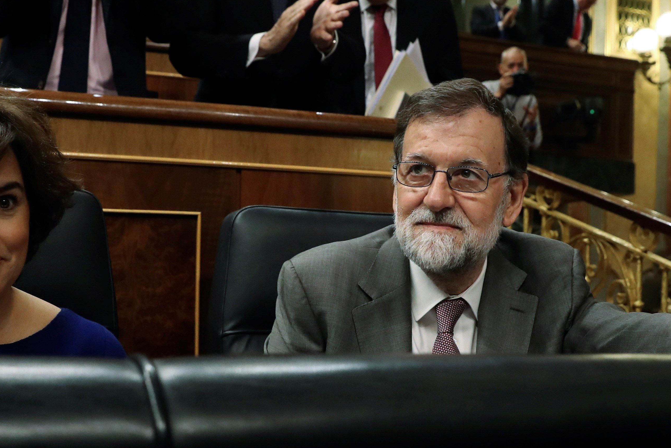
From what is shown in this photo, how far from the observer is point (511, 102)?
4.81 metres

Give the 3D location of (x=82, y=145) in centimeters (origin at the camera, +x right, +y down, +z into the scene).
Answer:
(-52, -16, 194)

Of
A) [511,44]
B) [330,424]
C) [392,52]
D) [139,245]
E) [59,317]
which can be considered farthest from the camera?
[511,44]

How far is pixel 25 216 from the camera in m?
1.27

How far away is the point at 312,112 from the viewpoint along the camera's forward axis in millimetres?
2158

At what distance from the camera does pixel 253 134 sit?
2.07 meters

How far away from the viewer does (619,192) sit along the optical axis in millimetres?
6960

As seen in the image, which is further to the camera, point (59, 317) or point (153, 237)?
point (153, 237)

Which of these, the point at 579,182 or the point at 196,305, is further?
the point at 579,182

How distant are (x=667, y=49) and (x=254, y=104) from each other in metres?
4.77

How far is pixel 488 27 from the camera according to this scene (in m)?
6.91

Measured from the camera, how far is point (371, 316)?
4.58 feet

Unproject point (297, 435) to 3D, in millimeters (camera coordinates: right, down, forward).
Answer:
(-18, 103, 443)

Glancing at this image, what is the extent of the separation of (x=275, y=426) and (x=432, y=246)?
987mm

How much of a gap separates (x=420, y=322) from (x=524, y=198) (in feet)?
2.01

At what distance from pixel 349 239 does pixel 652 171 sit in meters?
7.08

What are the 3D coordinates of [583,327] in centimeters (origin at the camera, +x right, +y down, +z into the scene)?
(38, 16, 137)

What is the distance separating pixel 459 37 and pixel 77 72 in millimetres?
4404

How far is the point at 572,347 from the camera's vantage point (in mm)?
1378

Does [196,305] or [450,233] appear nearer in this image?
[450,233]

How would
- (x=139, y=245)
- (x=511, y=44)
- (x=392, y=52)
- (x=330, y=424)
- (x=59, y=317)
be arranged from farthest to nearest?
1. (x=511, y=44)
2. (x=392, y=52)
3. (x=139, y=245)
4. (x=59, y=317)
5. (x=330, y=424)

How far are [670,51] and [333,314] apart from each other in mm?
5641

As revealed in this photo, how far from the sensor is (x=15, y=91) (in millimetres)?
1863
